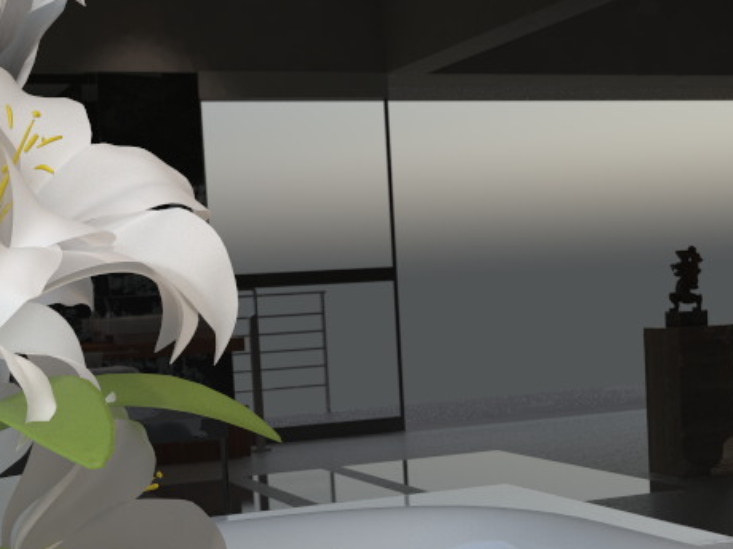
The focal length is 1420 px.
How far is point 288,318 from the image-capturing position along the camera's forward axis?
425 centimetres

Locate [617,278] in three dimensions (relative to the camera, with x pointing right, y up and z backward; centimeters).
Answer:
(83, -1, -467)

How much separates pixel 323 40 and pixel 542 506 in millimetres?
1948

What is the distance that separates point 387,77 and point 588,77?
2.32 ft

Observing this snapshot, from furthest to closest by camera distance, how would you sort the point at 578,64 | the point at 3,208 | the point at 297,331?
1. the point at 578,64
2. the point at 297,331
3. the point at 3,208

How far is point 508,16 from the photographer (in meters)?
4.55

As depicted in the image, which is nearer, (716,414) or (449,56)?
(449,56)

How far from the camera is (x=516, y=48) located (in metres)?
4.56

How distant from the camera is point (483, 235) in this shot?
4.50m

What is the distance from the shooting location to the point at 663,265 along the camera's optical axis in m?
4.74

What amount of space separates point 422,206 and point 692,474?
1.33 m

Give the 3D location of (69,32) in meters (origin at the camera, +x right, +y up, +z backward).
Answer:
(-0.83, 0.67, -4.04)

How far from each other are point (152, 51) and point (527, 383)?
1557mm

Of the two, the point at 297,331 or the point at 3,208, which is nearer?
the point at 3,208

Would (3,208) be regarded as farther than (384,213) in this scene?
No

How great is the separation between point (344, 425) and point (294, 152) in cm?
84

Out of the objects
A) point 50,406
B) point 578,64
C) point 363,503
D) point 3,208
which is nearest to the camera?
point 50,406

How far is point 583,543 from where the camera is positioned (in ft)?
8.38

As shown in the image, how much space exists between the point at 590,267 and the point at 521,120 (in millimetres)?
528

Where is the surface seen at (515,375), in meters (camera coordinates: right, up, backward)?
(0.48, -0.33, -4.53)

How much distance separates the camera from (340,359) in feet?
14.1

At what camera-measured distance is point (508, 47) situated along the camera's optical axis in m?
4.55

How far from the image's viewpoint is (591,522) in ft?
8.62
